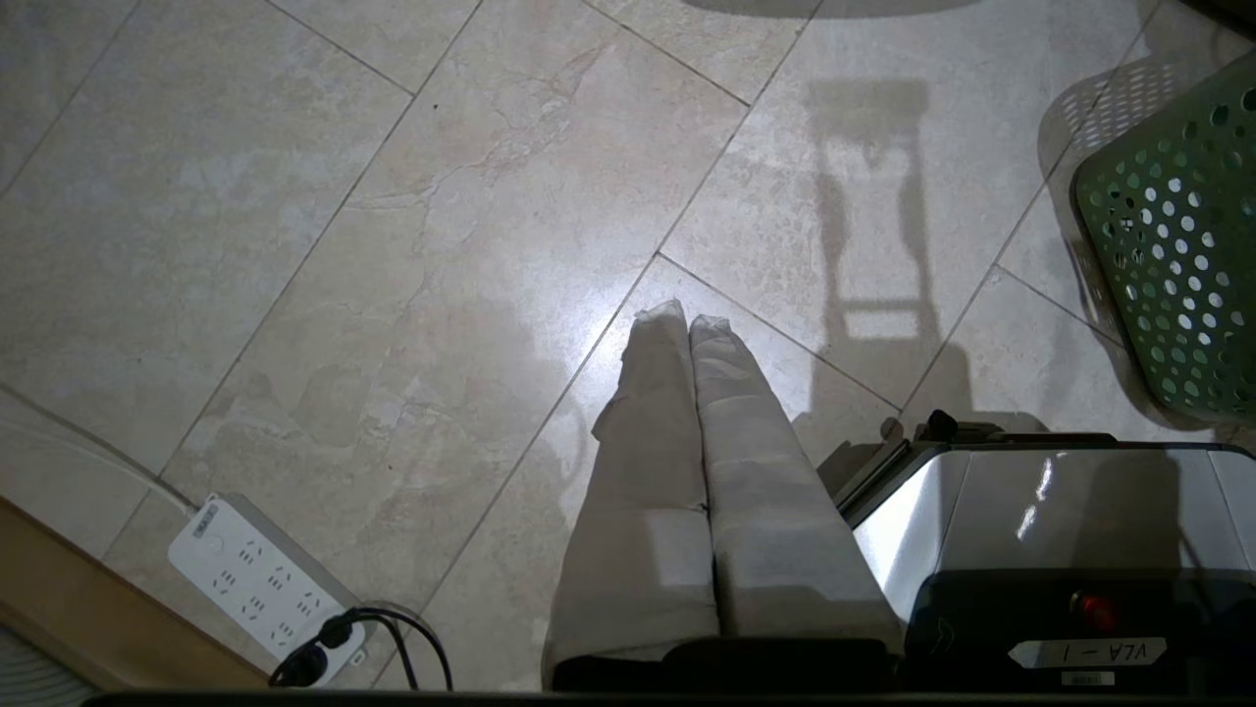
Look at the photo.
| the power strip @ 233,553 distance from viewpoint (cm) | 68 |
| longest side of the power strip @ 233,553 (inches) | 7 |
